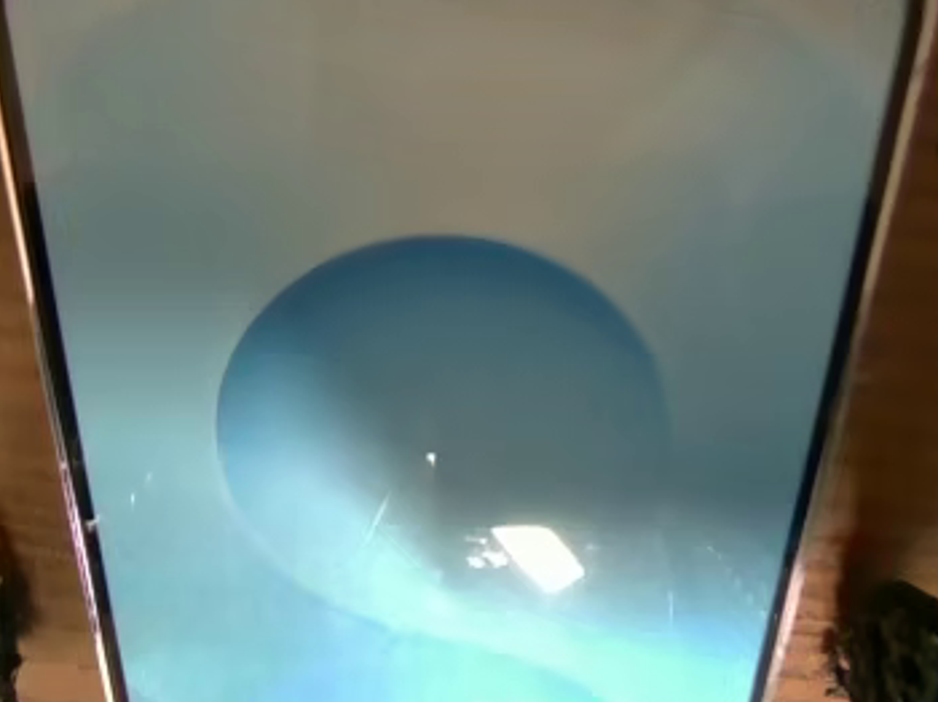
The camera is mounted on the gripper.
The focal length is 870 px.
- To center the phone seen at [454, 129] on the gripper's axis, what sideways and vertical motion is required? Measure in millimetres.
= 3 to the right, then 56 up
